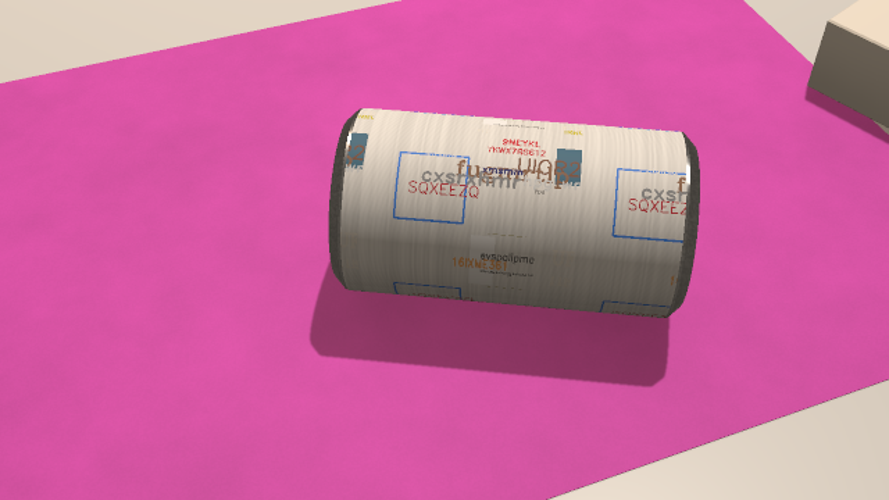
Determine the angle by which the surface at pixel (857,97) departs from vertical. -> About 0°.
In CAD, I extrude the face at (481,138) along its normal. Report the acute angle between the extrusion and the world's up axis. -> About 1°.
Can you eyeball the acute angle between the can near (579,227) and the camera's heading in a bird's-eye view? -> About 83°.
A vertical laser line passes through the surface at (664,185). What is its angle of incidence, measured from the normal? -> About 23°.
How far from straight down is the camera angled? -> About 44°.
